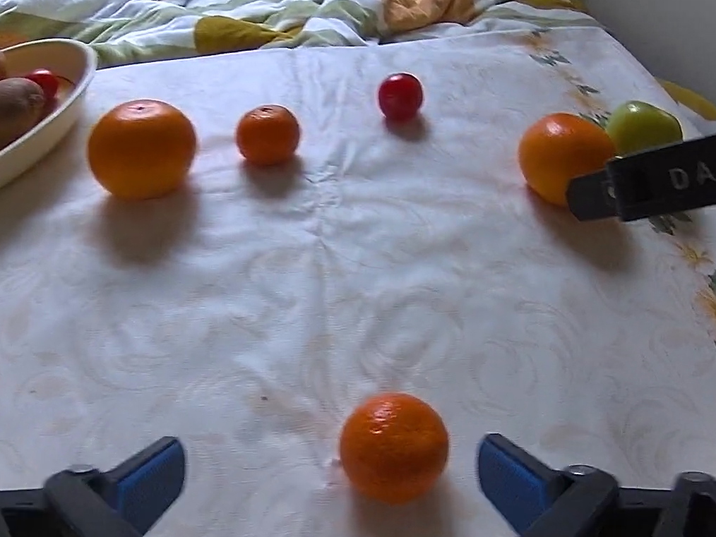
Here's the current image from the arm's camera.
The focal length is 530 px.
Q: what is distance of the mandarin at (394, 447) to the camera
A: Looking through the camera, the mandarin at (394, 447) is about 15.8 cm away.
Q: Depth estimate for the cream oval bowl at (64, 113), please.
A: The camera sees the cream oval bowl at (64, 113) at a depth of 26.9 cm.
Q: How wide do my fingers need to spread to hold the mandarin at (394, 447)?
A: The breadth of the mandarin at (394, 447) is about 3.7 cm.
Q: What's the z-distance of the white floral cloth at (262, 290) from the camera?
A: From where the picture was taken, the white floral cloth at (262, 290) is about 22.7 cm away.
